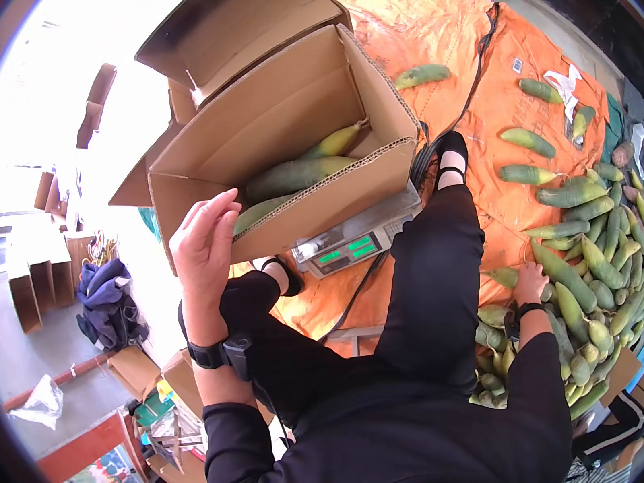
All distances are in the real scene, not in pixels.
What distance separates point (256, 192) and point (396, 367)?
0.434 m

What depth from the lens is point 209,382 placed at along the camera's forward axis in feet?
0.857

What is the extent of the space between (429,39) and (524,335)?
2.931 ft

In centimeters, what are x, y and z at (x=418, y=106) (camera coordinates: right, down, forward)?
(27.3, -39.6, 60.8)

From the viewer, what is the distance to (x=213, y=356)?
0.261 metres

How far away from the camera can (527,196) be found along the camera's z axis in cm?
54.8

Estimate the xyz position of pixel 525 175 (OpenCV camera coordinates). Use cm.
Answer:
(57.0, -18.9, 50.7)

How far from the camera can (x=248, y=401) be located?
0.973 ft

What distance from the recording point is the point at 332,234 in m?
0.599

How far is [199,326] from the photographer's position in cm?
24.4

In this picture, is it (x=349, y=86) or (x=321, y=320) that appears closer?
(x=349, y=86)

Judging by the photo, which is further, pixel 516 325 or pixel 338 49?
pixel 516 325

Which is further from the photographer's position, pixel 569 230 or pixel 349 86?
pixel 569 230

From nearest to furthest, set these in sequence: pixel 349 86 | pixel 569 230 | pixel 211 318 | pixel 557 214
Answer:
pixel 211 318 → pixel 349 86 → pixel 569 230 → pixel 557 214

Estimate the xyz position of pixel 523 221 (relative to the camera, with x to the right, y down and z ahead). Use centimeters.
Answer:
(59.4, -6.1, 55.6)

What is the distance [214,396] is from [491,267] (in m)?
0.726

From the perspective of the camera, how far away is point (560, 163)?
493mm

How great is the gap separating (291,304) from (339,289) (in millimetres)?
171

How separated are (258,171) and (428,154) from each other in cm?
44.5

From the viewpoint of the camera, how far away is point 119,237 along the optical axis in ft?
3.746

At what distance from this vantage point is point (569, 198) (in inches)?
17.48

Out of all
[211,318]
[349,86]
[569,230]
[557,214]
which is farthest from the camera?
[557,214]

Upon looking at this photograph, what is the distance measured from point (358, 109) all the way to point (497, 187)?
1.484 ft
